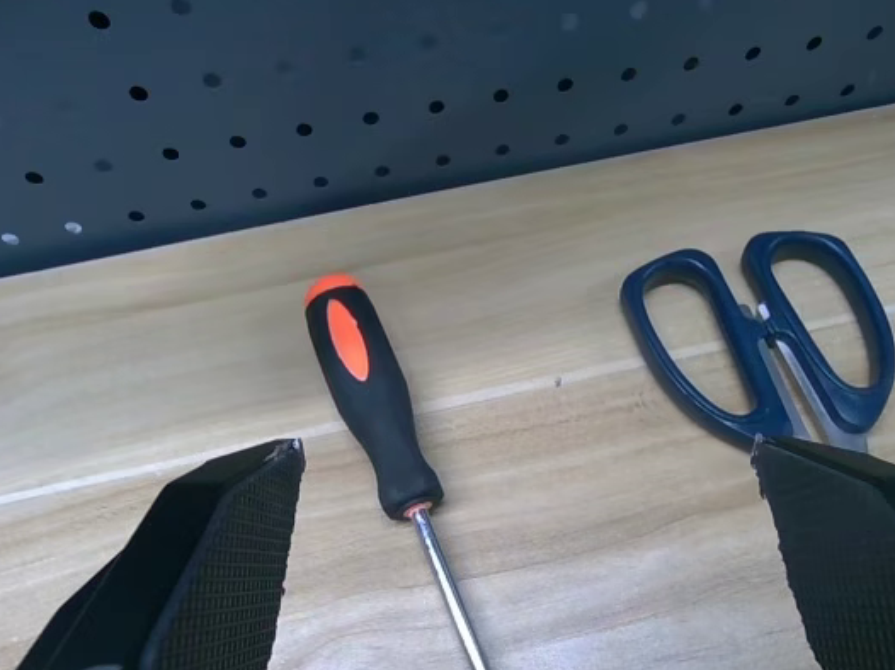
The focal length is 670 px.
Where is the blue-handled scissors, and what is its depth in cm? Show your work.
Position in the image: (846, 410)
Edges: (637, 340), (894, 340)
Apparent size = 894 - 637 = 257 px
Real size: about 9.0 cm
Distance from the camera = focal length * real size / apparent size = 670 * 9.0 / 257 = 23.5 cm
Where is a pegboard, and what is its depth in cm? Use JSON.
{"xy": [128, 118], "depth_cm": 23.8}
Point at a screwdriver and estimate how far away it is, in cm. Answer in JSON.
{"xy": [359, 364], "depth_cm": 22.7}
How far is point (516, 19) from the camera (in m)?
0.236
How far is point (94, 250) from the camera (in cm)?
29.0
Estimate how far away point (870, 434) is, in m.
0.223
